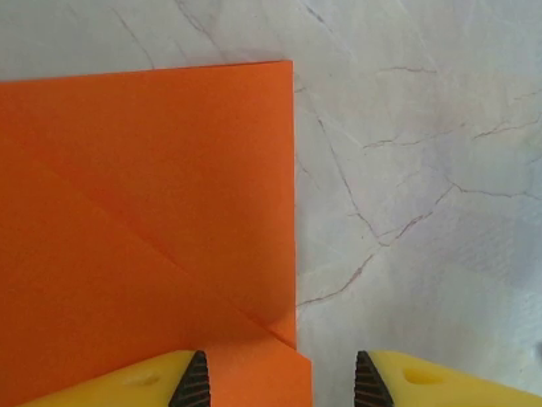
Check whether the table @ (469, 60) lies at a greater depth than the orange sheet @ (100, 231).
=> yes
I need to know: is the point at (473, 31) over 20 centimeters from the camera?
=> no
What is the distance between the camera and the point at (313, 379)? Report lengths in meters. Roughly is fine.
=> 0.12 meters
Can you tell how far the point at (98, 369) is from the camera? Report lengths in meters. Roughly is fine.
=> 0.08 meters
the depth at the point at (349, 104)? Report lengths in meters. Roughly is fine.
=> 0.11 meters
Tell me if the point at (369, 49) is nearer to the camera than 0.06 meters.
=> no
